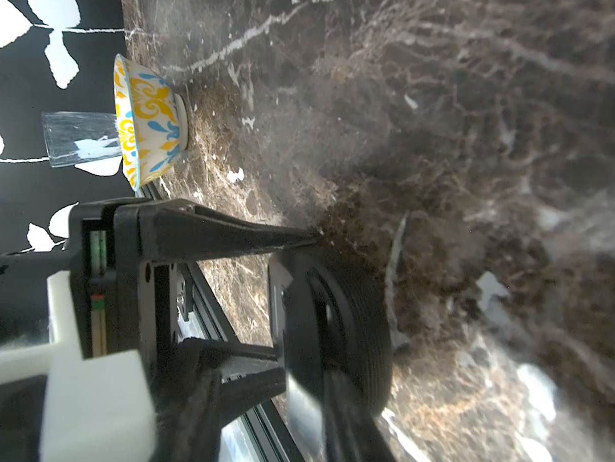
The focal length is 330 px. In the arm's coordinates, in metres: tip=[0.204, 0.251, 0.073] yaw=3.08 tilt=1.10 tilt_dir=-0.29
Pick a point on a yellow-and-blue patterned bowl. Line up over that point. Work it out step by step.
Yellow-and-blue patterned bowl: pixel (148, 124)
Where the gripper would land: (364, 344)
Offset right in the picture ≈ -0.233 m
Offset up in the picture ≈ 0.053 m
Picture right, in the arm's axes = (cos(yaw), sin(yaw)) = (cos(3.08), sin(3.08)) = (-0.998, 0.062)
Picture up, in the arm's axes = (-sin(yaw), cos(yaw)) = (-0.062, -0.998)
Move = offset right · picture right + offset up · picture up = -0.233 · (-0.998, 0.062) + 0.053 · (-0.062, -0.998) = (0.229, -0.067) m
New position = tip + move = (0.204, 0.251) + (0.229, -0.067) = (0.433, 0.184) m
Length of the move = √(0.229² + (-0.067)²) = 0.239 m
Lined up already (within 0.02 m)? 0.239 ≥ 0.02, so no
